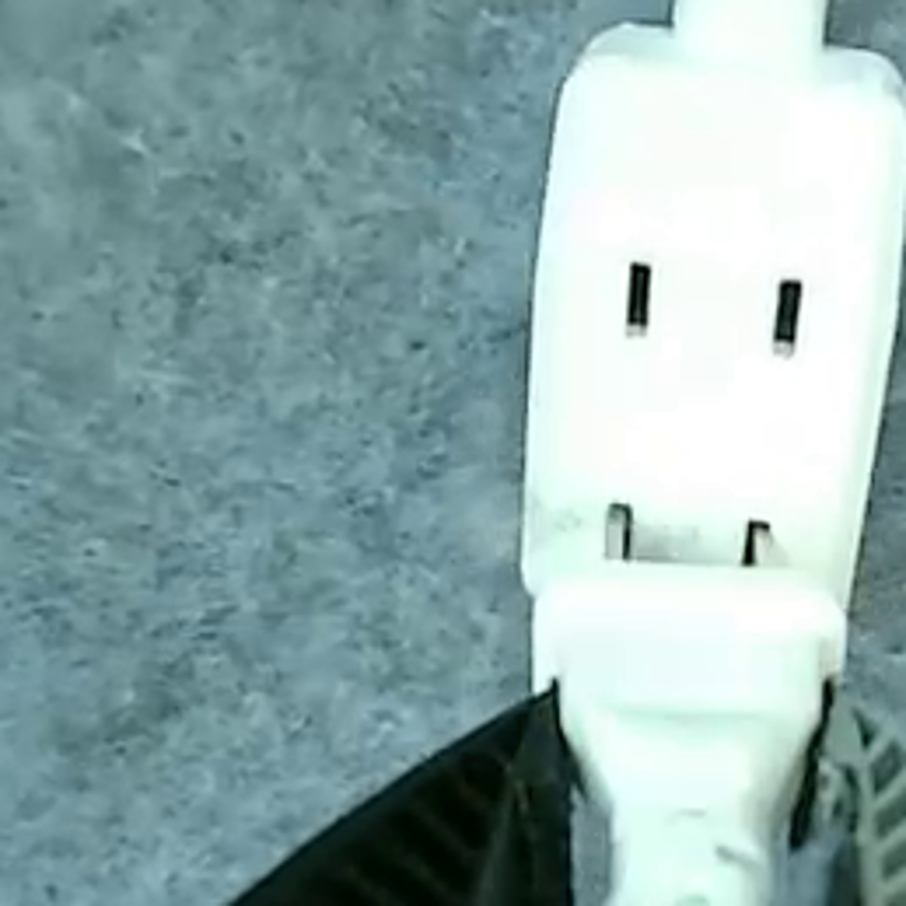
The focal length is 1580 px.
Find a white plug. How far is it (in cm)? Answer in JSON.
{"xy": [729, 173], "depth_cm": 12.5}
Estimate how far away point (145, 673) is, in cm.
17.0
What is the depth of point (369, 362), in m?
0.153
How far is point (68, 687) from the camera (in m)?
0.171
